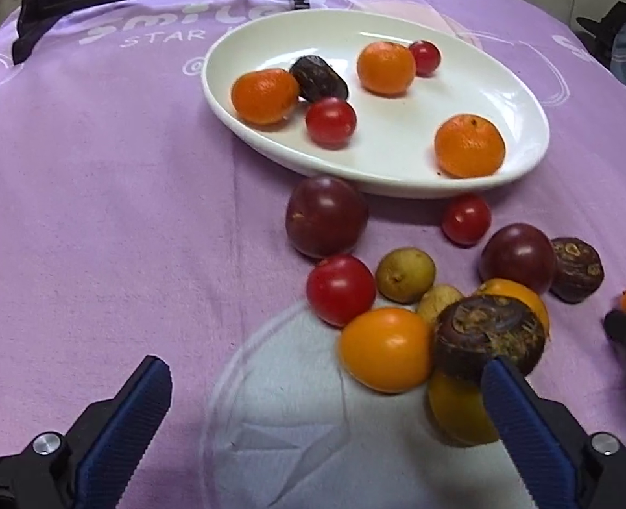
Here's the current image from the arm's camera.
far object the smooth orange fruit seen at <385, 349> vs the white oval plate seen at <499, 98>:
the white oval plate
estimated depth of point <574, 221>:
235 millimeters
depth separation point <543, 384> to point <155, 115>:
98 millimeters
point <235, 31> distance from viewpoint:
285 millimeters
